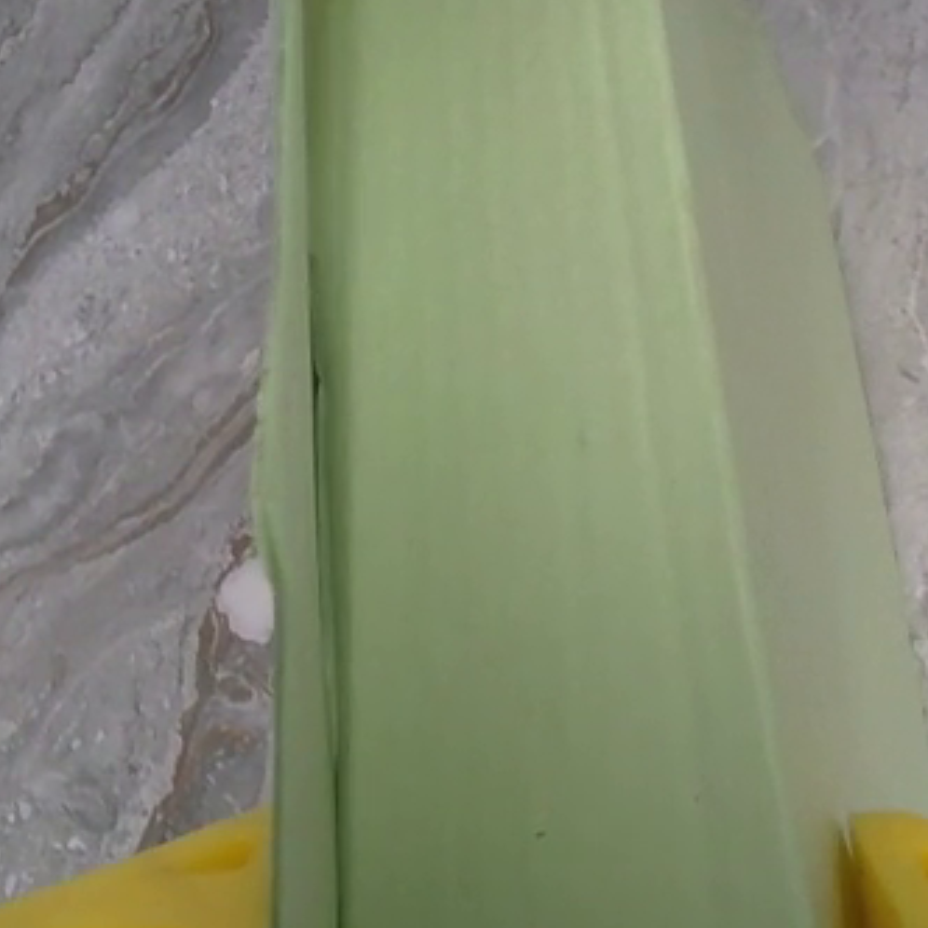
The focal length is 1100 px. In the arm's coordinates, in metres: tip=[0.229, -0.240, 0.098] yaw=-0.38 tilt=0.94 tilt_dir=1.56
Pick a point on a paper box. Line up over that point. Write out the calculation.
Paper box: at (566, 490)
Spot straight below the gripper: (593, 875)
Offset right in the image ~ 0.009 m (measured in the arm's xy plane; from this camera angle, the point appears left of the landing spot)
Offset up in the image ~ 0.025 m
Image right, in the arm's axes = (cos(yaw), sin(yaw)) = (cos(-0.38), sin(-0.38)) = (0.929, -0.371)
Image up, in the arm's axes = (-sin(yaw), cos(yaw)) = (0.371, 0.929)
Move = offset right * image right + offset up * image up = 0.009 * (0.929, -0.371) + 0.025 * (0.371, 0.929) = (0.018, 0.020) m
Target = tip + move = (0.229, -0.240) + (0.018, 0.020) = (0.247, -0.220) m
Length of the move = sqrt(0.018**2 + 0.020**2) = 0.027 m
Lined up to begin with (within 0.02 m)? 0.027 >= 0.02, so no
